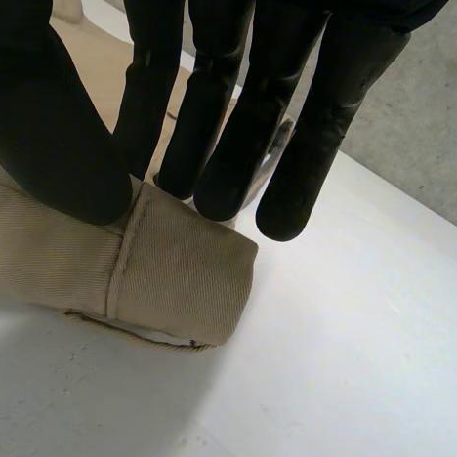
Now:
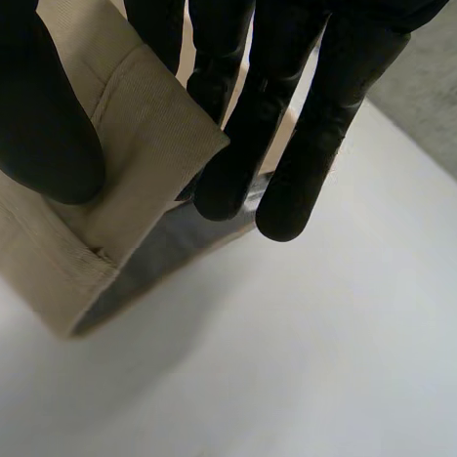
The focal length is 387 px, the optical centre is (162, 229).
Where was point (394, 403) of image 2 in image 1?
[366, 346]
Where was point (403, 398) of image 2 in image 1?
[373, 340]
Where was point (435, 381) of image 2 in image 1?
[394, 319]
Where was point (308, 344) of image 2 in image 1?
[268, 301]
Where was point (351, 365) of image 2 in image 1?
[316, 316]
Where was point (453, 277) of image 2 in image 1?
[377, 230]
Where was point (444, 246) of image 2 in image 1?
[361, 207]
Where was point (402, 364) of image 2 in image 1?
[362, 308]
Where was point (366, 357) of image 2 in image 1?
[328, 307]
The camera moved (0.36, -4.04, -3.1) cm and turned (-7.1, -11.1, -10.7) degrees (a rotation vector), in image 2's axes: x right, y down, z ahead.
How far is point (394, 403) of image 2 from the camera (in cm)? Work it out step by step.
Match in image 1: (366, 346)
Lens distortion: small
Without the rotation = (366, 346) rotated by (7.1, 11.1, 10.7) degrees = (439, 352)
Parallax in y = 352 - 403 = -51 px
Pixels from centre = 352 - 229 = 123 px
Depth = (focal length * move down - pixels from centre * move ahead) / parallax = (387 * (-4.04) - 123 * (-3.1)) / (-51) = (-1563.48 - (-381.3)) / (-51) = -1182.18 / (-51) = 23.2 cm
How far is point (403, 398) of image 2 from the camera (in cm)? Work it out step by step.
Match in image 1: (373, 340)
Lens distortion: small
Without the rotation = (373, 340) rotated by (7.1, 11.1, 10.7) degrees = (449, 348)
Parallax in y = 348 - 398 = -50 px
Pixels from centre = 348 - 229 = 119 px
Depth = (focal length * move down - pixels from centre * move ahead) / parallax = (387 * (-4.04) - 119 * (-3.1)) / (-50) = (-1563.48 - (-368.9)) / (-50) = -1194.58 / (-50) = 23.9 cm
